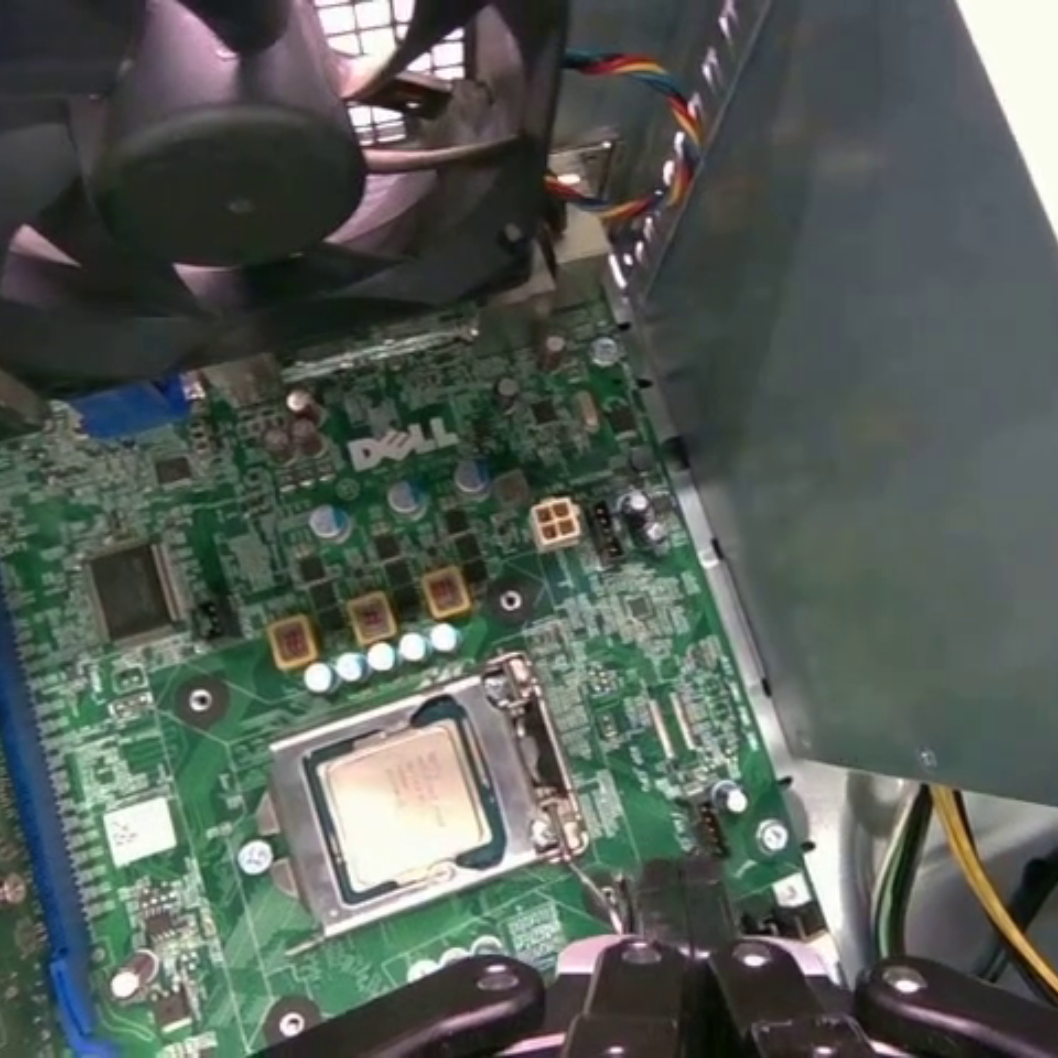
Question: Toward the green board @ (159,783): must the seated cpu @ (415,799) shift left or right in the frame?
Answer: left

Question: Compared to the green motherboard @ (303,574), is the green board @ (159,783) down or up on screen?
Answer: down

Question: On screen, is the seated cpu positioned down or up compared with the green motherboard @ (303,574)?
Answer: down

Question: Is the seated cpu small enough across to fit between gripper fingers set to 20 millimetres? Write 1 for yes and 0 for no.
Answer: 0

